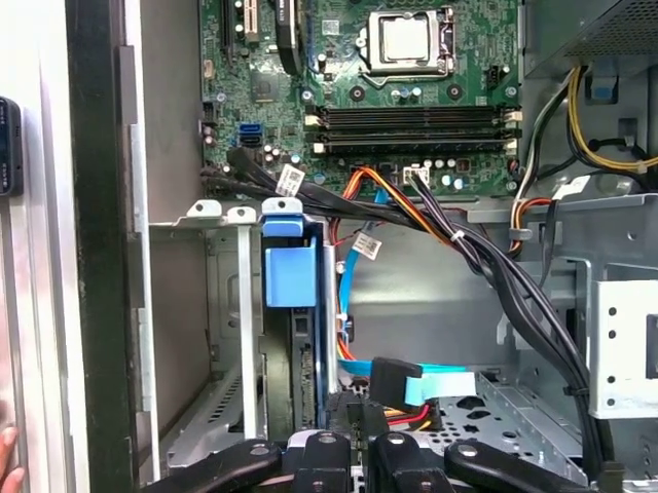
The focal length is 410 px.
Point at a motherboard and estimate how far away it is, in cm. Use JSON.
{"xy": [401, 87], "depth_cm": 30.9}
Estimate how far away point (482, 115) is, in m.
0.31
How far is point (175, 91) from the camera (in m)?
0.26
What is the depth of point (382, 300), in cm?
33.6
